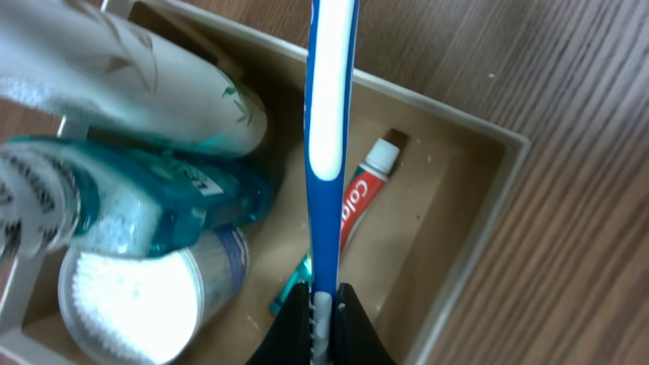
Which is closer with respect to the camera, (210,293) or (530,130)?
(210,293)

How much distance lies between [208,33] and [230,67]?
0.167 ft

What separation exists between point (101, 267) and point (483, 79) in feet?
0.821

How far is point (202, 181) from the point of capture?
149 mm

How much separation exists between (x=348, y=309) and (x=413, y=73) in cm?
18.6

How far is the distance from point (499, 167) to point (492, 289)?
0.128 metres

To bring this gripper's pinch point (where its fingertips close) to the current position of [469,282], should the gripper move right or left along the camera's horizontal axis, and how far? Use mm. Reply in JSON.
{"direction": "right", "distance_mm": 98}

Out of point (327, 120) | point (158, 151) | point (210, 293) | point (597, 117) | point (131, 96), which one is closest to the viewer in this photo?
point (327, 120)

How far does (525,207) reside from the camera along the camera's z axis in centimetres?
21.5

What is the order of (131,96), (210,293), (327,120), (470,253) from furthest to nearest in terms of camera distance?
1. (210,293)
2. (470,253)
3. (131,96)
4. (327,120)

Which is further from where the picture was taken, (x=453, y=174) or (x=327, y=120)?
(x=453, y=174)

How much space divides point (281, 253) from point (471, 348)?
0.482 feet

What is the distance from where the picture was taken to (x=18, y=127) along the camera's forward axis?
269 millimetres

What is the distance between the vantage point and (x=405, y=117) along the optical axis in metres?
0.173

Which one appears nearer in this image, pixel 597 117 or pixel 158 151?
pixel 158 151

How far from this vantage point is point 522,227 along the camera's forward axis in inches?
8.49

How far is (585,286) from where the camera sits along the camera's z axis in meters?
0.212

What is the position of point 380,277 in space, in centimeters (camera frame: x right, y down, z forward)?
(3.9, 6.6, 23.0)

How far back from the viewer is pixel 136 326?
168mm

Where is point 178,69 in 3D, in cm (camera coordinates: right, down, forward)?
(-4.9, -3.8, 10.9)

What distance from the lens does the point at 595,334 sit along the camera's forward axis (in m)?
0.213

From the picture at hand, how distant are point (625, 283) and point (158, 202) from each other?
0.273 metres

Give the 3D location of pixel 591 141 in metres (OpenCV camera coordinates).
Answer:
(0.169, -0.027, 0.207)

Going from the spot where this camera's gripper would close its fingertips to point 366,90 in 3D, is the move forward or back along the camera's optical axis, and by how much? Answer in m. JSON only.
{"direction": "forward", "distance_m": 0.046}

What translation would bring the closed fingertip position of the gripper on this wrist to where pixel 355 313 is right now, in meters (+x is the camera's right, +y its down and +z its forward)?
(0.008, -0.005, -0.022)

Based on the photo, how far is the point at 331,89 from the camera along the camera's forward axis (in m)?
0.067

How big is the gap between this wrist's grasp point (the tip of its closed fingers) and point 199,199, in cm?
7.1
